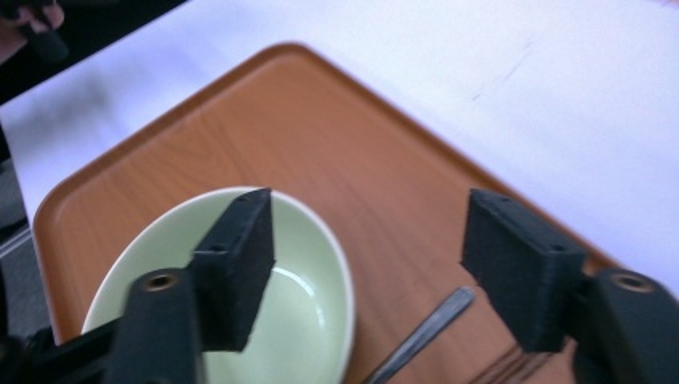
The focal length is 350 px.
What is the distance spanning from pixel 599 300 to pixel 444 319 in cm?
12.8

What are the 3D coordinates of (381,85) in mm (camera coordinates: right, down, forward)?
(36, -88, 287)

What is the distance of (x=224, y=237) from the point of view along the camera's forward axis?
0.250 ft

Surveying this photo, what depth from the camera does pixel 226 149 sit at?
281 millimetres

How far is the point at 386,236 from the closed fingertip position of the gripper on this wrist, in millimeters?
106

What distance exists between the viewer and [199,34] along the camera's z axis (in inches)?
15.24

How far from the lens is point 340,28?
0.341 metres

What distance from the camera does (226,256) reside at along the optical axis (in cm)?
7.0

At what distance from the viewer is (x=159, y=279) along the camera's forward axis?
0.069 metres

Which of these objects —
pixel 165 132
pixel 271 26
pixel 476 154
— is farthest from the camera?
pixel 271 26

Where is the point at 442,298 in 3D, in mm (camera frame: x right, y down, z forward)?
(57, 58, 189)

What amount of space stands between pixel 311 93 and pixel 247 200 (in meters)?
0.217

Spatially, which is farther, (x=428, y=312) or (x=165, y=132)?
(x=165, y=132)

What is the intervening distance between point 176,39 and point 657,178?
44.6 cm

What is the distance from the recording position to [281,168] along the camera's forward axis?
0.259 m

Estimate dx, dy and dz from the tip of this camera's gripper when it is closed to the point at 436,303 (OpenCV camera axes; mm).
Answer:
(44, 54, 76)

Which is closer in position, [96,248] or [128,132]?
[96,248]

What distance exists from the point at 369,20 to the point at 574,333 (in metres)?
0.331

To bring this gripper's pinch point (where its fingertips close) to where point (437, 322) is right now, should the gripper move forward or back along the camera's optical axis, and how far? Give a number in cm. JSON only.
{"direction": "forward", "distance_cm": 7.0}

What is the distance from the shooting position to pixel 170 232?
6.73 inches

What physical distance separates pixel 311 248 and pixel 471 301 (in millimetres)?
91

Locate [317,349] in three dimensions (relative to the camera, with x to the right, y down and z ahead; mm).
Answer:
(-11, 85, 187)

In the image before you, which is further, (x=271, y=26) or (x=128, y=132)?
(x=271, y=26)

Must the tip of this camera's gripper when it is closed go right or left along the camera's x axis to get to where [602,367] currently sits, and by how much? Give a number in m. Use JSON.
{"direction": "right", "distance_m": 0.039}

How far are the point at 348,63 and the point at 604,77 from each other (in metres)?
0.195

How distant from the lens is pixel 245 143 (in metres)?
0.280

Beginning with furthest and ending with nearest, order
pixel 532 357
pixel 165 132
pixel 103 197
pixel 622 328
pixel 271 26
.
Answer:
pixel 271 26, pixel 165 132, pixel 103 197, pixel 532 357, pixel 622 328
